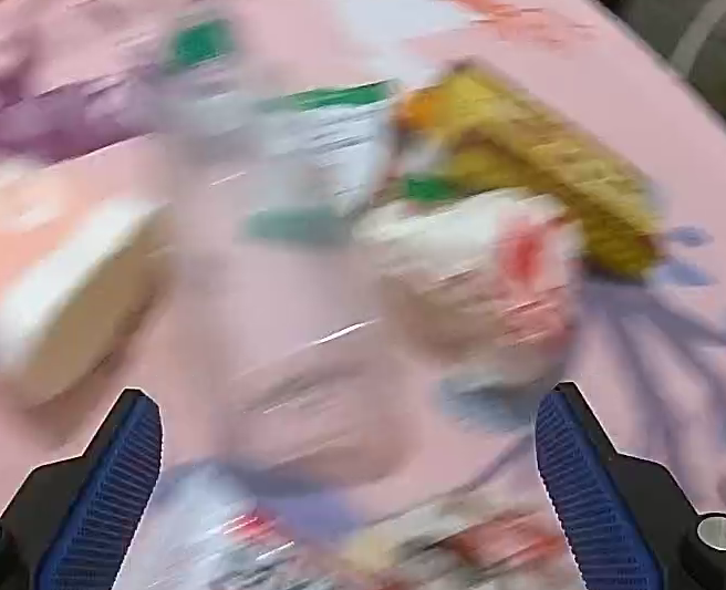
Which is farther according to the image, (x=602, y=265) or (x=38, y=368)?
(x=602, y=265)

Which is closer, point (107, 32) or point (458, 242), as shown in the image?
point (458, 242)

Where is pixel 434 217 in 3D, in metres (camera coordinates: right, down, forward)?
(0.025, -0.027, 0.239)

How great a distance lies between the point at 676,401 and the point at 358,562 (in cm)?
15.9

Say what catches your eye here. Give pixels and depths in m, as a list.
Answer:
- yellow wrapper [535,167]: 0.262 m

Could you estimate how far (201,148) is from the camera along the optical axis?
300 mm

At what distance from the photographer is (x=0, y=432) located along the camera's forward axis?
0.650ft

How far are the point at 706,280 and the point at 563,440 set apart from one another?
271 millimetres

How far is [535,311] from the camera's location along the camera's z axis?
0.725ft

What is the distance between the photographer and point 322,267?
10.75 inches

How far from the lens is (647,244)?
29.6 cm

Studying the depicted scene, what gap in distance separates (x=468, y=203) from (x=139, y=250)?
116 millimetres

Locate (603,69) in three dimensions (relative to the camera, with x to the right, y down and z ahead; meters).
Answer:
(0.171, -0.156, 0.440)

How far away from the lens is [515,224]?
0.750 feet

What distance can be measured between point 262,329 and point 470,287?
78mm

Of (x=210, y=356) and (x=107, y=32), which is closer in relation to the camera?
(x=210, y=356)

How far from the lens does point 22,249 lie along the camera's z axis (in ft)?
0.62

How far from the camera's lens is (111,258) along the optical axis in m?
0.20
